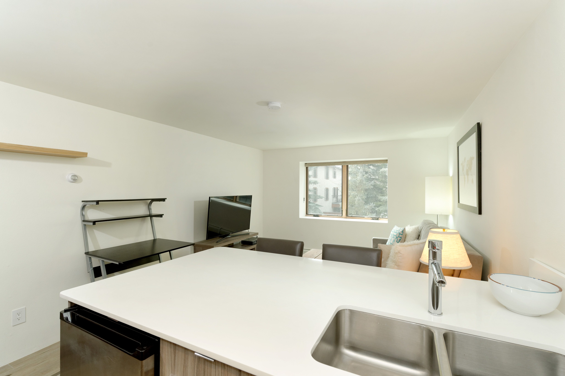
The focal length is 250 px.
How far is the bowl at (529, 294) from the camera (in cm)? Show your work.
Opposite edges: (488, 281), (560, 298)
Actual size ≈ 28.3 cm
Size in pixels = √((560 - 488)² + (298 - 281)²) = 74 px
Depth = focal length · actual size / size in pixels = 250 · 28.3 / 74 = 95.6 cm
